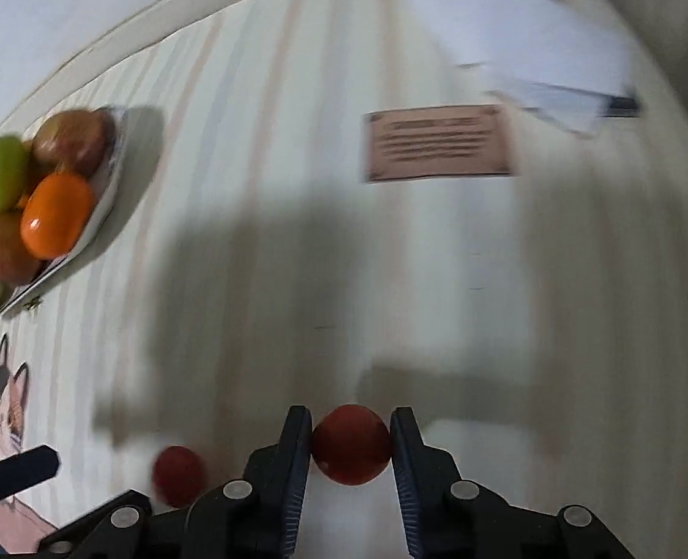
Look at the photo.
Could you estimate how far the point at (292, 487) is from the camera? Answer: 78 mm
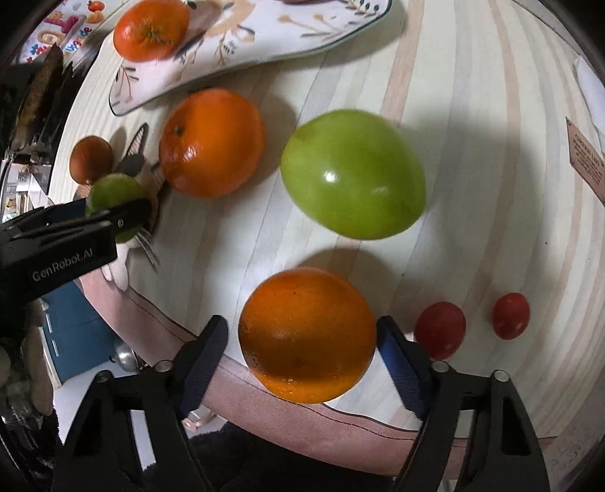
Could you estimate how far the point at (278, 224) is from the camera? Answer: 137 mm
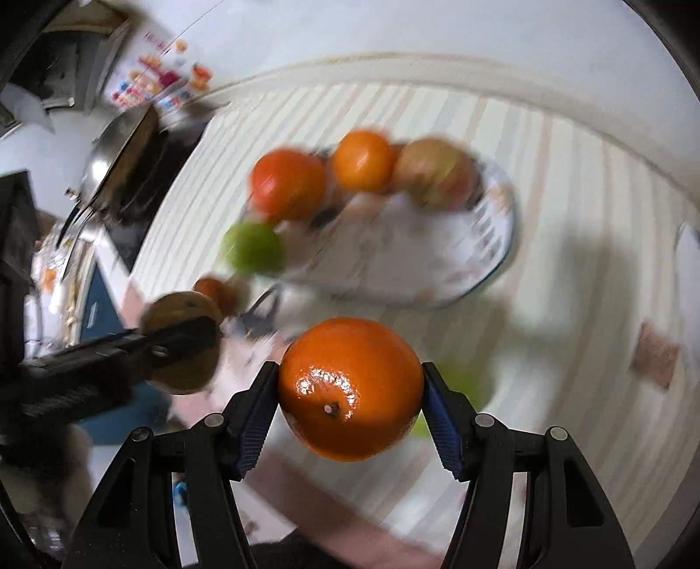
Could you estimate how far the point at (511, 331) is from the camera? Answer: 181 mm
